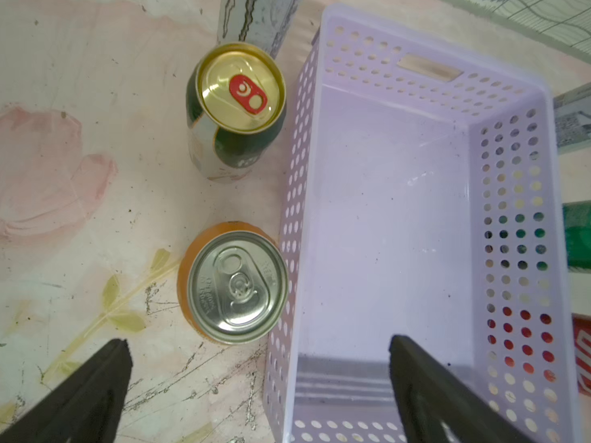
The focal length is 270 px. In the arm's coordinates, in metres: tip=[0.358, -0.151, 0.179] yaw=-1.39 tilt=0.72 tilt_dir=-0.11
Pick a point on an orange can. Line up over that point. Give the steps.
Orange can: pixel (238, 286)
Going straight down, the gripper lands at: (236, 323)
Error right in the picture: about 0.000 m
Error up in the picture: about 0.017 m
Picture right, in the arm's axes = (cos(yaw), sin(yaw)) = (cos(-1.39), sin(-1.39)) = (0.180, -0.984)
Picture up, in the arm's axes = (-sin(yaw), cos(yaw)) = (0.984, 0.180)
Move = error right * picture right + error up * picture up = 0.000 * (0.180, -0.984) + 0.017 * (0.984, 0.180) = (0.017, 0.003) m
Target = tip + move = (0.358, -0.151) + (0.017, 0.003) = (0.375, -0.148) m
Distance to move = sqrt(0.017^2 + 0.003^2) = 0.017 m
Lined up before the move (within 0.02 m)? 0.017 < 0.02, so yes
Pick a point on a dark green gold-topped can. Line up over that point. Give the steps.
Dark green gold-topped can: pixel (238, 105)
Going straight down, the gripper lands at: (236, 323)
Error right in the picture: about -0.002 m
Error up in the picture: about 0.114 m
Picture right, in the arm's axes = (cos(yaw), sin(yaw)) = (cos(-1.39), sin(-1.39)) = (0.180, -0.984)
Picture up, in the arm's axes = (-sin(yaw), cos(yaw)) = (0.984, 0.180)
Move = error right * picture right + error up * picture up = -0.002 * (0.180, -0.984) + 0.114 * (0.984, 0.180) = (0.112, 0.022) m
Target = tip + move = (0.358, -0.151) + (0.112, 0.022) = (0.470, -0.129) m
Distance to move = sqrt(0.112^2 + 0.022^2) = 0.114 m
Lined up before the move (within 0.02 m)? 0.114 >= 0.02, so no
